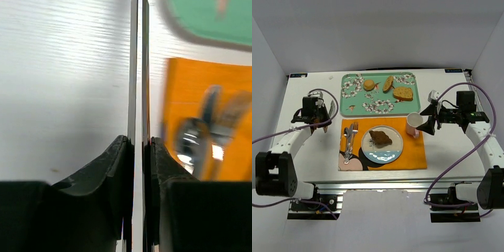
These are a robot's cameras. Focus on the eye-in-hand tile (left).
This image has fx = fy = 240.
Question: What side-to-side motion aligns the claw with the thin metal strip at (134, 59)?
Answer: Left 0.9 cm

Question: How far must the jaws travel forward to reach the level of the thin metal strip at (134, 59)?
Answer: Approx. 10.4 cm

